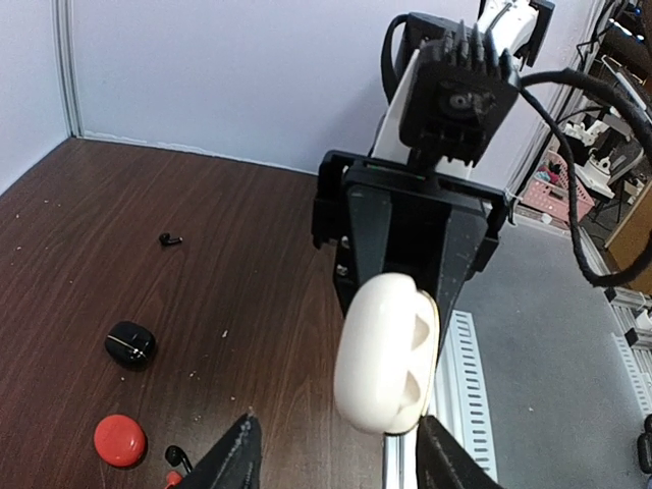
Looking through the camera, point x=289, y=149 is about 66cm away.
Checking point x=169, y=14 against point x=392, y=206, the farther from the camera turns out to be point x=169, y=14.
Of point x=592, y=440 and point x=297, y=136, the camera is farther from point x=297, y=136.
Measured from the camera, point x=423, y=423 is 9cm away.
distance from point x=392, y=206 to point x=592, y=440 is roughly 45cm
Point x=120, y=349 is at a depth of 29cm.
